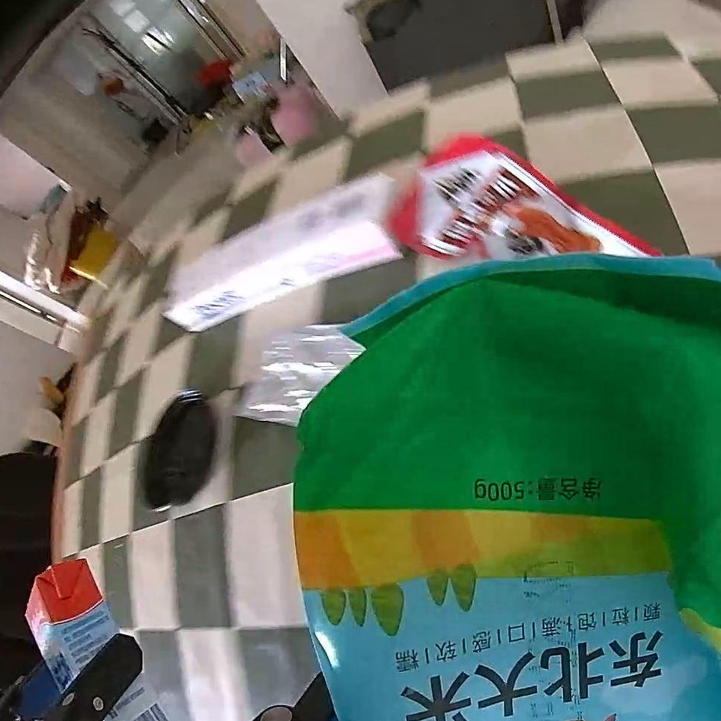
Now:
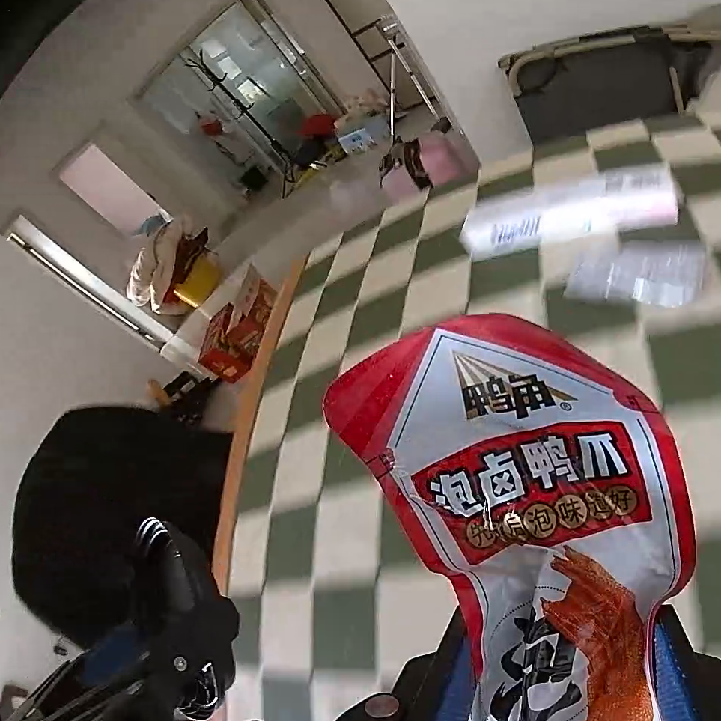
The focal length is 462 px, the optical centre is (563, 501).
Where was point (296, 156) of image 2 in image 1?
[192, 107]
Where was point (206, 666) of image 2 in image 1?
moved
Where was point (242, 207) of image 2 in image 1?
[143, 163]
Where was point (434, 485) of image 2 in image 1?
moved
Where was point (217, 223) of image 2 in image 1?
[117, 184]
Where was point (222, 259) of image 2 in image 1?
[119, 223]
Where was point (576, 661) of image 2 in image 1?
out of view
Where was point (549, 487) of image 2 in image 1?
moved
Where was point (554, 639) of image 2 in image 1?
moved
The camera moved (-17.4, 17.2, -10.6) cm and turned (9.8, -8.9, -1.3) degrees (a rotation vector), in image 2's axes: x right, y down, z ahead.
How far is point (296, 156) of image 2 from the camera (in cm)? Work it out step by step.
Same point in image 1: (192, 107)
Lens distortion: too large to triangulate
Depth by eye ≈ 236.3 cm
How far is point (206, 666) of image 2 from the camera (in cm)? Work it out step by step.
Same point in image 1: it moved, so can't triangulate
Depth by eye ≈ 13.0 cm
